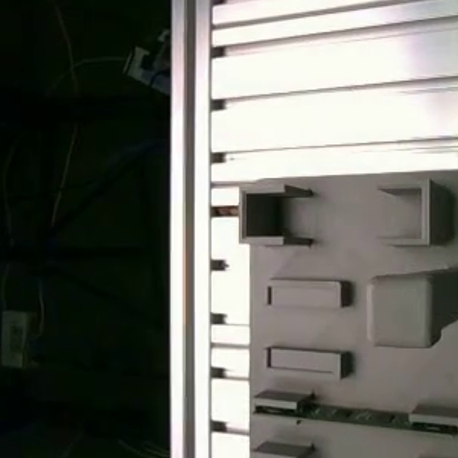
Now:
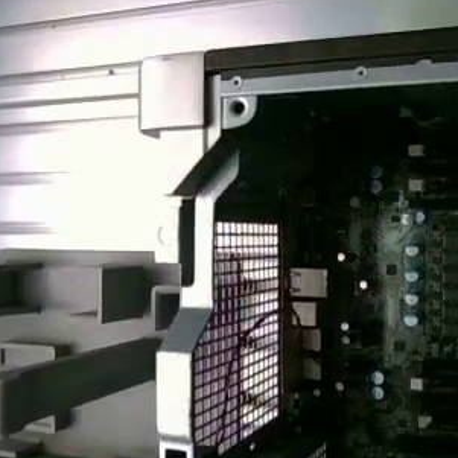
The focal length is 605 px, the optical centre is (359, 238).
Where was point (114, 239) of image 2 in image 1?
[400, 161]
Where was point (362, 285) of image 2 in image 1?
out of view
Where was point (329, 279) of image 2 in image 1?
out of view
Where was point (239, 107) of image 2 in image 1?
out of view
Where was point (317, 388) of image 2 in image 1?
out of view
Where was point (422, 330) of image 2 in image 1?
out of view
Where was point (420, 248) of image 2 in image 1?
out of view
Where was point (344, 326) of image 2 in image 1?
out of view
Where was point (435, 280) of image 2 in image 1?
out of view
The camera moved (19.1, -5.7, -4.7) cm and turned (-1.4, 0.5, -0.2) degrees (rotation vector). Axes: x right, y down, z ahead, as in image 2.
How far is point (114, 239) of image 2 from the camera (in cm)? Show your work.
Same point in image 1: (400, 161)
Lens distortion: small
With the camera's turn undone = (400, 161) rotated by (1.4, -0.5, 0.2) degrees = (395, 146)
Parallax in x = 395 - 114 = 281 px
Pixels from centre = 395 - 359 = 36 px
Depth = (focal length * move right - pixels from centre * move ahead) / parallax = (605 * 19.1 - 36 * (-4.7)) / 281 = (11555.5 - (-169.2)) / 281 = 11724.7 / 281 = 41.7 cm
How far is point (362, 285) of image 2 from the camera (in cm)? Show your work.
Same point in image 1: out of view, so can't triangulate
Depth by eye ~ 32.3 cm
